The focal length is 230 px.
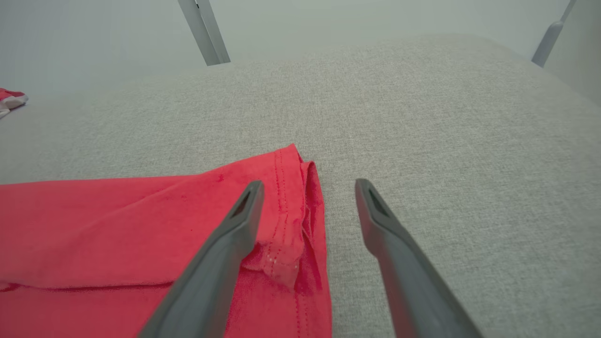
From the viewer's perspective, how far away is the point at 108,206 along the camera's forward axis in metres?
0.177

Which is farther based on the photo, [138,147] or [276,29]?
[276,29]

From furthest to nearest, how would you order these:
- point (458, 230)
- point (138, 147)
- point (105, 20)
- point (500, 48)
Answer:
1. point (105, 20)
2. point (500, 48)
3. point (138, 147)
4. point (458, 230)

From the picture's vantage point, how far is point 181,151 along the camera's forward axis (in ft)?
0.722

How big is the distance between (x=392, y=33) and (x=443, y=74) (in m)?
0.452

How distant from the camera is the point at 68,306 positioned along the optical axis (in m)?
0.137

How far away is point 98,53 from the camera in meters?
0.634

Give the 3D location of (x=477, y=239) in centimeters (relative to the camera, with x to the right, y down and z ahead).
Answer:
(10.8, 4.4, 14.0)

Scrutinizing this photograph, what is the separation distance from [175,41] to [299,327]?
74.8 centimetres

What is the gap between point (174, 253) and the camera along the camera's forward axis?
0.469ft

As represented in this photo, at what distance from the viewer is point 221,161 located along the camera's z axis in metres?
0.203

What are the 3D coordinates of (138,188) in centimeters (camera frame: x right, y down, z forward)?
(-13.1, 1.6, 18.5)

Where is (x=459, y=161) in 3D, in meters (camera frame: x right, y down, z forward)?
(0.122, -0.005, 0.177)

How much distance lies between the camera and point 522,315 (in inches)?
4.49

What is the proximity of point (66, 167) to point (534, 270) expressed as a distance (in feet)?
1.283

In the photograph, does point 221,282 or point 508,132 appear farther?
point 508,132

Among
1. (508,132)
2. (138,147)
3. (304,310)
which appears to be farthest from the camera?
(138,147)

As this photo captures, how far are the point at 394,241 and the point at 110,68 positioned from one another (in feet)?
2.936

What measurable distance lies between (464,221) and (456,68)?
208 mm

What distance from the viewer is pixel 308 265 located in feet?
0.438

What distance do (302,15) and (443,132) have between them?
541 millimetres

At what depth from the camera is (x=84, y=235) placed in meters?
0.155

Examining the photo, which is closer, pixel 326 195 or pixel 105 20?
pixel 326 195
